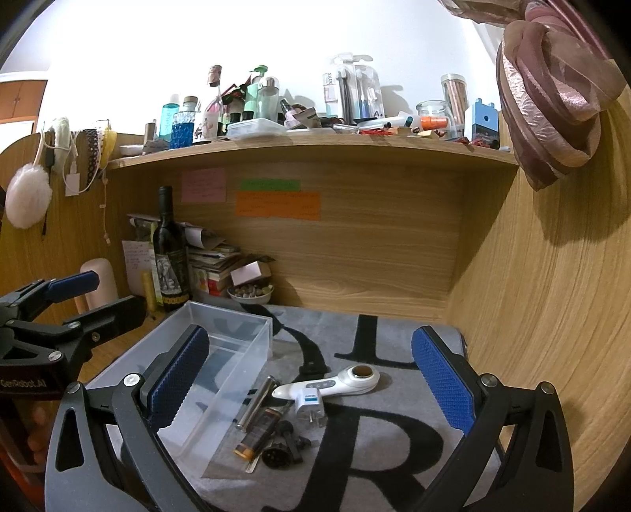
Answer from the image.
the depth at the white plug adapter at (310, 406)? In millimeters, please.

259 millimeters

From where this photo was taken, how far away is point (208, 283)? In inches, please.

20.4 inches

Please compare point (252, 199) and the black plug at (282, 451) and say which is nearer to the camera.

The black plug at (282, 451)

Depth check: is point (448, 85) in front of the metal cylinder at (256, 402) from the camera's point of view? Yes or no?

No

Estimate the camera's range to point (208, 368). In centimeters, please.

34.5 centimeters

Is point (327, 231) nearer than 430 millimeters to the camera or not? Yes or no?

No

